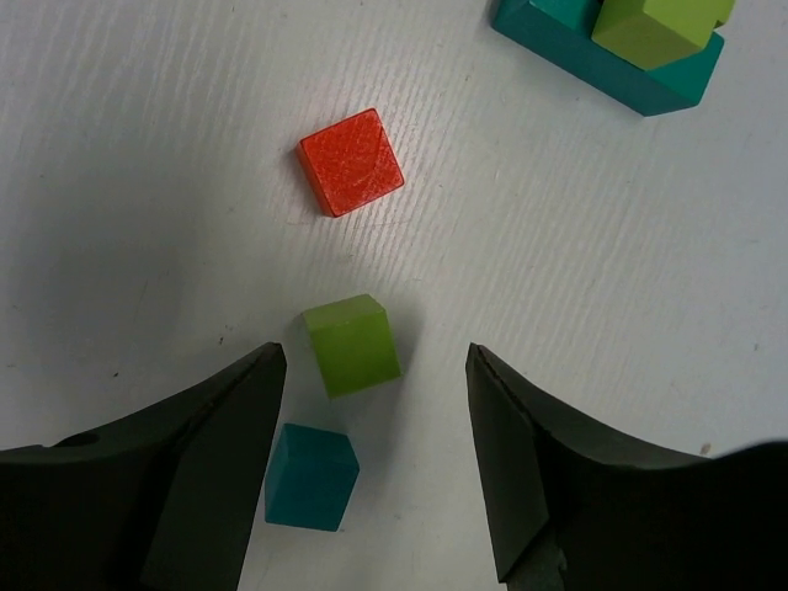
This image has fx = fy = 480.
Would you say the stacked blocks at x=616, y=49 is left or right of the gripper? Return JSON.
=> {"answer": "right"}
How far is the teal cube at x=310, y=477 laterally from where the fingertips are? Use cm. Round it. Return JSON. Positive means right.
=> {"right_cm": -2}
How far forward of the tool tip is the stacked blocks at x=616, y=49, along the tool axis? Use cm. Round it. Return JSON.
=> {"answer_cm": 8}
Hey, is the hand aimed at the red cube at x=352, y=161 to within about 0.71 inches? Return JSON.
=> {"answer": false}
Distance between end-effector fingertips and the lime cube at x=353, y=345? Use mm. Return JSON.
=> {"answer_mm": 8}
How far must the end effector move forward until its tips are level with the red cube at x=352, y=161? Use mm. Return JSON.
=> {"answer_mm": 39}
